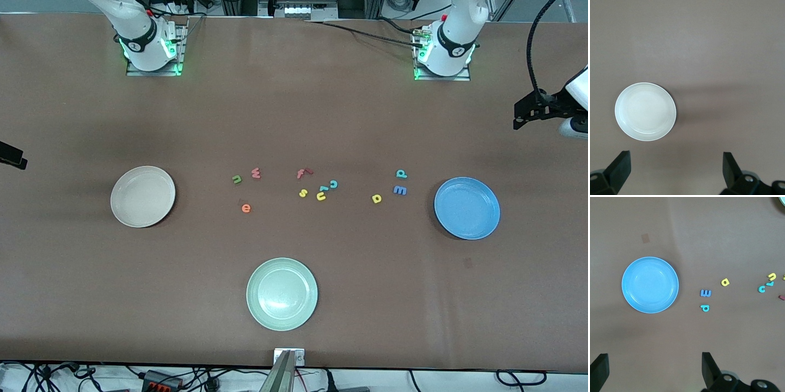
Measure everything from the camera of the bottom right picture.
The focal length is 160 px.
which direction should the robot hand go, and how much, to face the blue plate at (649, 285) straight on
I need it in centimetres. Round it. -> Left 5 centimetres / up 7 centimetres
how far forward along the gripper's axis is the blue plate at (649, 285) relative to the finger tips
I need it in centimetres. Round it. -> 41 centimetres
